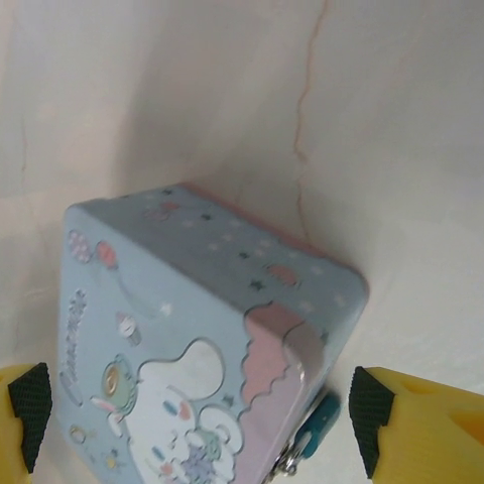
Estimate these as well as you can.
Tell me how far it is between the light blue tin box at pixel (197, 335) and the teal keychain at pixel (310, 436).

About 9 centimeters

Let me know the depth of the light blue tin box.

About 15 centimeters

